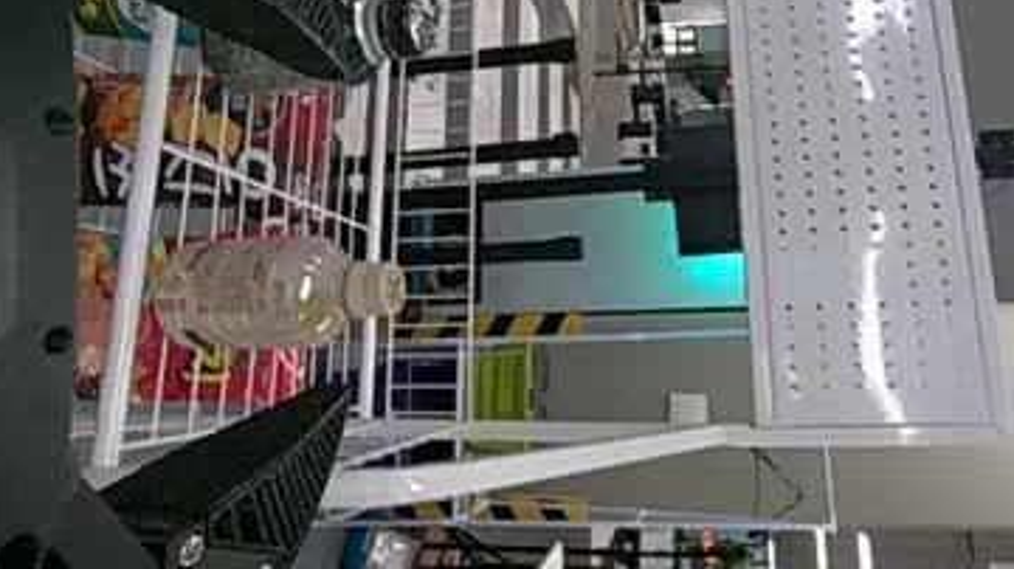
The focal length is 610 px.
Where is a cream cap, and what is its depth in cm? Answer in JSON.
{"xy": [373, 288], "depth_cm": 32.9}
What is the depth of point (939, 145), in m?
0.512
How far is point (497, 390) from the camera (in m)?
1.887
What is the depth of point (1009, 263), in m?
2.283
